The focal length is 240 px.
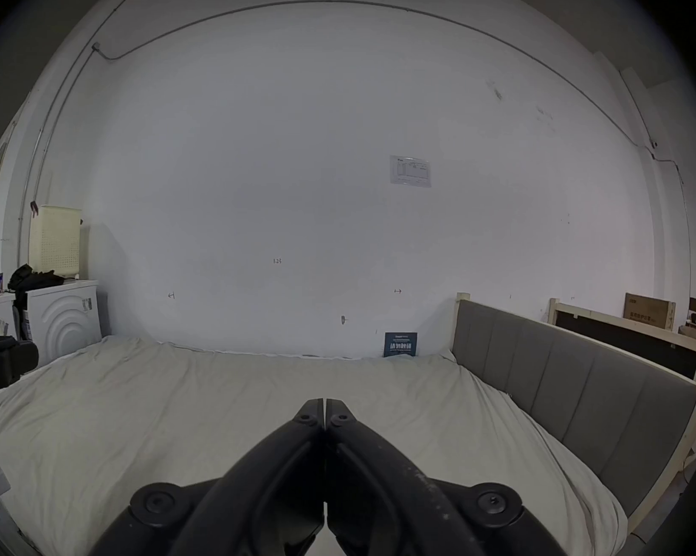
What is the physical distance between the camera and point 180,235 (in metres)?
1.11

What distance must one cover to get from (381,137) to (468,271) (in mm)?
866

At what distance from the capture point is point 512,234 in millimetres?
1251

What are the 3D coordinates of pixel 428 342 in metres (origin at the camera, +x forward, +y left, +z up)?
(1.236, -0.443, -0.346)

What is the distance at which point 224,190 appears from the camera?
1.12 metres

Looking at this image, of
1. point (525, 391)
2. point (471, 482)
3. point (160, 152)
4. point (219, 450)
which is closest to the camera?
point (471, 482)

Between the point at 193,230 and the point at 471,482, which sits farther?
the point at 193,230

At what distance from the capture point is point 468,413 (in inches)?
23.84

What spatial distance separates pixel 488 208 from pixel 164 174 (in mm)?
1920

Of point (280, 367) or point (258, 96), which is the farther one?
point (258, 96)

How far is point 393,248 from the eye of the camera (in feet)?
3.95

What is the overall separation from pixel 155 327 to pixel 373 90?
1909 millimetres

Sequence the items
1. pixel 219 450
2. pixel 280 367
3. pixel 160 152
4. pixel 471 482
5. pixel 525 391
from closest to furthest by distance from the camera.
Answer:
pixel 471 482 < pixel 219 450 < pixel 525 391 < pixel 280 367 < pixel 160 152

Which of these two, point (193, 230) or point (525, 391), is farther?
point (193, 230)

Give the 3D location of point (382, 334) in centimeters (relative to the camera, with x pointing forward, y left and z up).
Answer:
(121.7, -18.3, -29.0)

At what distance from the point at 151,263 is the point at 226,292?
548 millimetres

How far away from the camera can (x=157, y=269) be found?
1.11 metres

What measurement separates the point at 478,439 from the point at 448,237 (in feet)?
3.25

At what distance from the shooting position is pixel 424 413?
0.63 metres

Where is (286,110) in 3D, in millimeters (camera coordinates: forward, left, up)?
(1115, 321, 945)

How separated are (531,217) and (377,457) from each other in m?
1.75

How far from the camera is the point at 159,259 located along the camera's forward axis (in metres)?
1.10

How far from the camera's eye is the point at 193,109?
1.06 m
